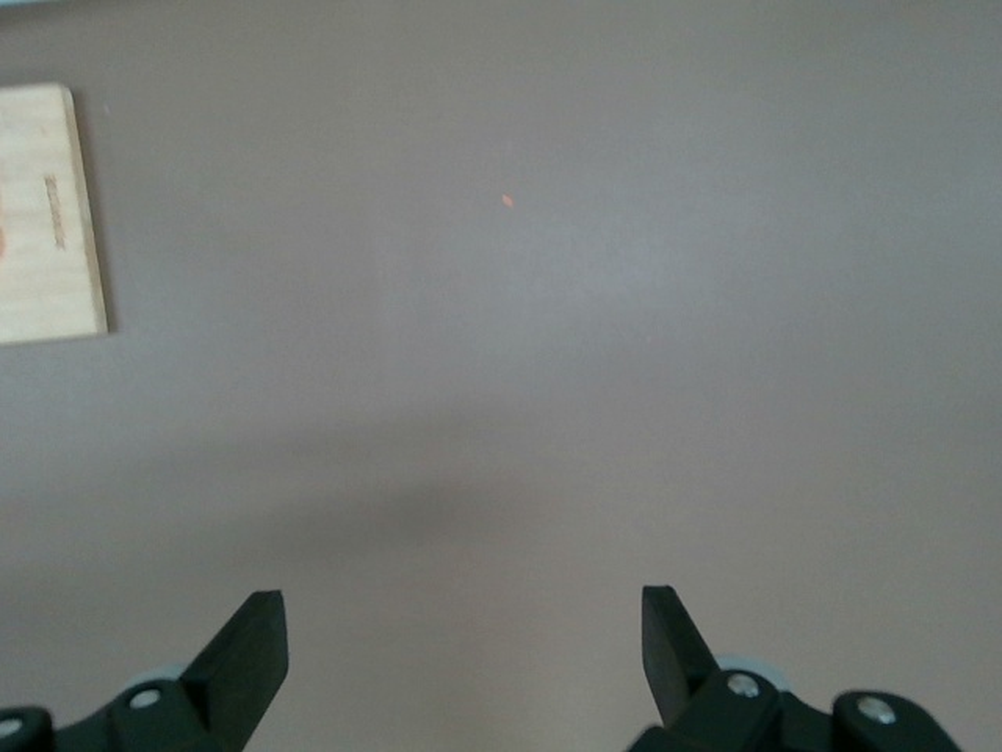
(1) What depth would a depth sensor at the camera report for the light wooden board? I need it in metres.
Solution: About 0.584 meters.
